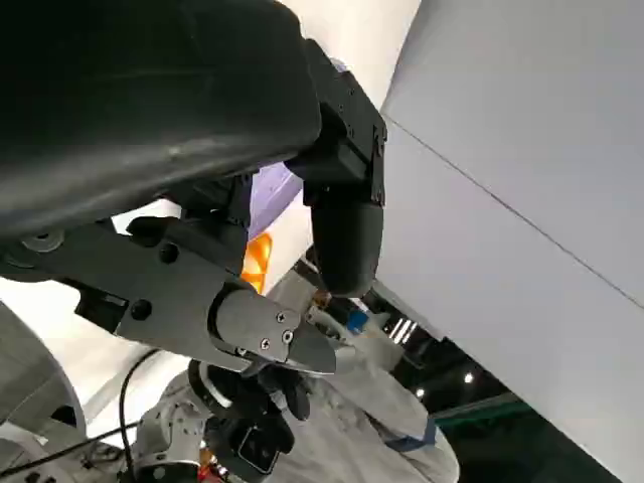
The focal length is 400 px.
The depth of the surface at (460,322) is 0.841 m.
Between the surface at (595,75) and the surface at (452,397), the lens is nearest to the surface at (595,75).
From the lens, the surface at (597,334) is about 0.650 m away.
The estimated depth of the surface at (591,321) from the camera is 0.642 m.
The range from the camera to the surface at (432,296) is 0.845 m.
